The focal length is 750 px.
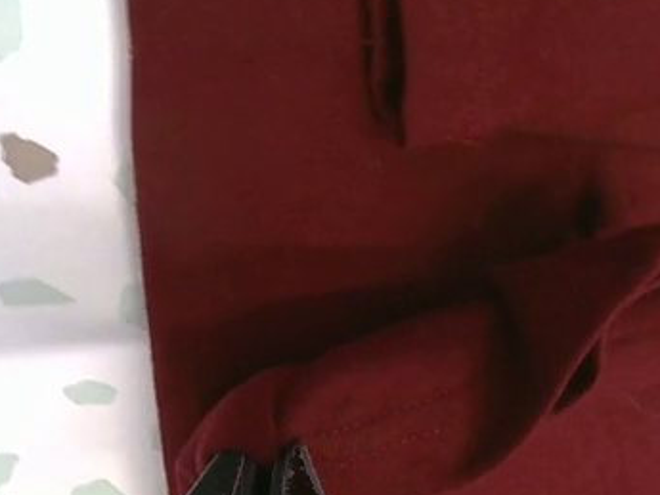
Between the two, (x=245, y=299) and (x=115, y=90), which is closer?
(x=115, y=90)

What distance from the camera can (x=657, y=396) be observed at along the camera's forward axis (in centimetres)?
20.8

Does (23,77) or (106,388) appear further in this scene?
(106,388)

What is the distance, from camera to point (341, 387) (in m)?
0.149

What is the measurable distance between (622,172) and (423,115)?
0.055 meters

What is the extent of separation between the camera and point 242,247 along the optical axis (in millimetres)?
161

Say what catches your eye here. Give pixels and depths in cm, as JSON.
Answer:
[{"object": "maroon cloth", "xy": [544, 94], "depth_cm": 16.6}]

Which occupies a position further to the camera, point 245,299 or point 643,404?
point 643,404

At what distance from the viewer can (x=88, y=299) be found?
159 millimetres

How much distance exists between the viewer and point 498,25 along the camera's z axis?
0.510 feet

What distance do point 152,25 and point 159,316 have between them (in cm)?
6.0

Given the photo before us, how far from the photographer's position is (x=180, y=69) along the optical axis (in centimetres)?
14.3

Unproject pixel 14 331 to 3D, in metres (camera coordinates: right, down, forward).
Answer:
(-0.068, 0.018, 0.156)

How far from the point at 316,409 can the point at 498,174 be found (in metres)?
0.069

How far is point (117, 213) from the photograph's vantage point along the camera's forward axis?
0.153 metres

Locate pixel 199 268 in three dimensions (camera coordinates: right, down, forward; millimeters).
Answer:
(-28, 5, 160)

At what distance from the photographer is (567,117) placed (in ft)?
0.559

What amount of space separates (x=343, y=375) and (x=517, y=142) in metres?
0.067
